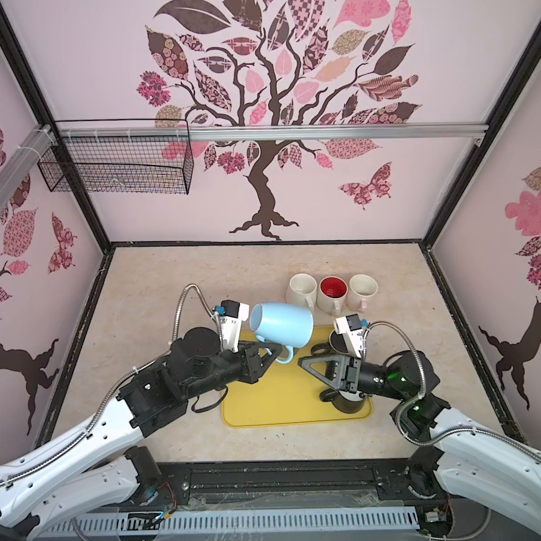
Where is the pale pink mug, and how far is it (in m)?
(363, 288), 1.015 m
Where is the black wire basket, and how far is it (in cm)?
(92, 153), 96.1 cm
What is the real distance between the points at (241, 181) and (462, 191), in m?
0.707
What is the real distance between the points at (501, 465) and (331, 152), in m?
0.849
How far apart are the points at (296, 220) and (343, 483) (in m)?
0.812
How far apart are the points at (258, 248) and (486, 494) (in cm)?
89.5
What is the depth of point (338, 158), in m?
1.049
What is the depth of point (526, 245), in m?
0.842
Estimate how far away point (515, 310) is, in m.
0.828
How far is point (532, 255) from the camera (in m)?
0.825
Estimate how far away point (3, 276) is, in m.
0.768
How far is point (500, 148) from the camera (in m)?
0.945
